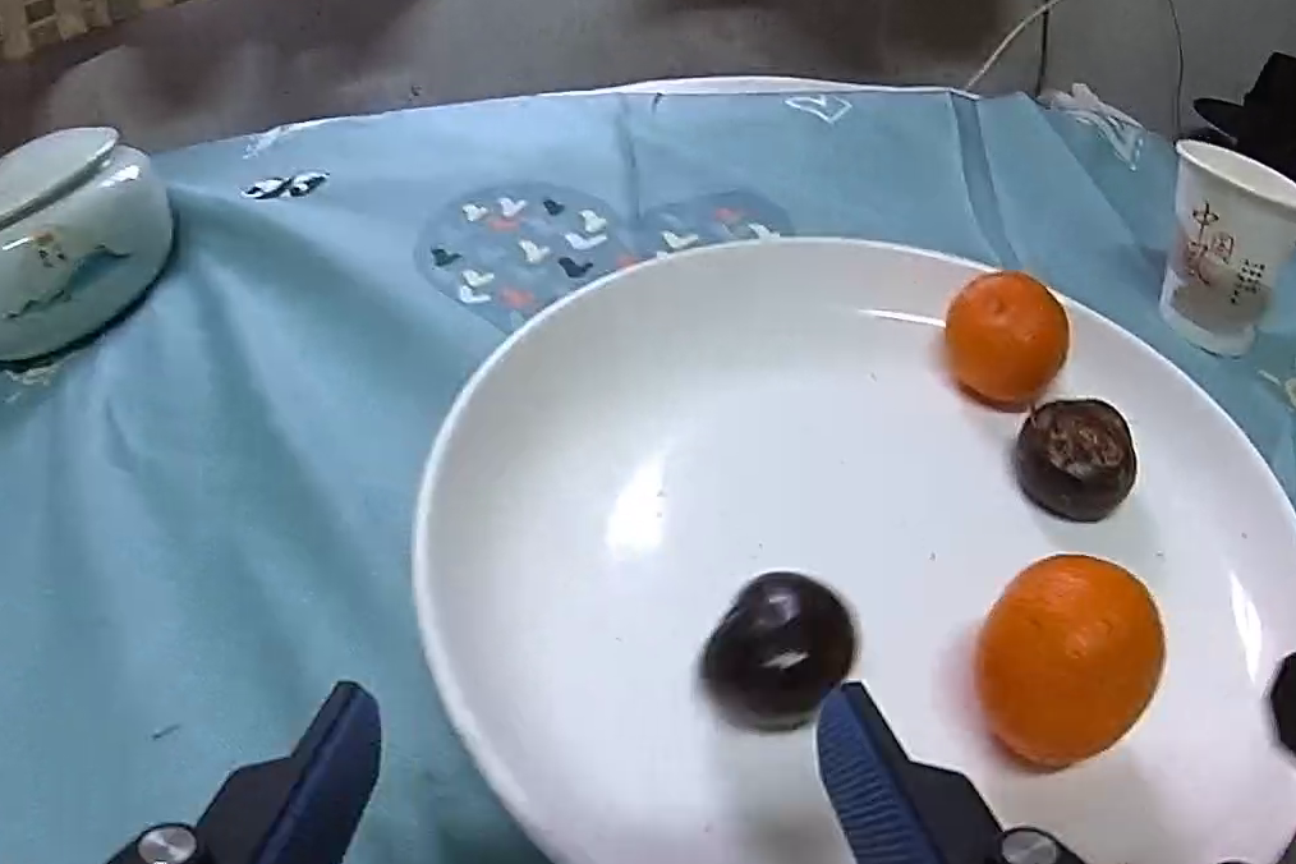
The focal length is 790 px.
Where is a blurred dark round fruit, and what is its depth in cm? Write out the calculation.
Pixel: (780, 652)
Endpoints: (724, 718), (831, 589)
Span in pixels = √((831 - 724)² + (718 - 589)²) = 168 px
True span ≈ 3.7 cm
Depth = focal length · true span / span in pixels = 790 · 3.7 / 168 = 17.4 cm
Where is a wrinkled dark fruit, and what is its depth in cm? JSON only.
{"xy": [1074, 458], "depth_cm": 20.1}
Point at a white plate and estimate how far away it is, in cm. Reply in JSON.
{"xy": [658, 445], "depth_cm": 23.9}
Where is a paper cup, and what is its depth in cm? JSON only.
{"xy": [1234, 247], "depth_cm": 23.8}
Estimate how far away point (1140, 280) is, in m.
0.31
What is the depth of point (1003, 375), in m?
0.23
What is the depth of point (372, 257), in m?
0.33
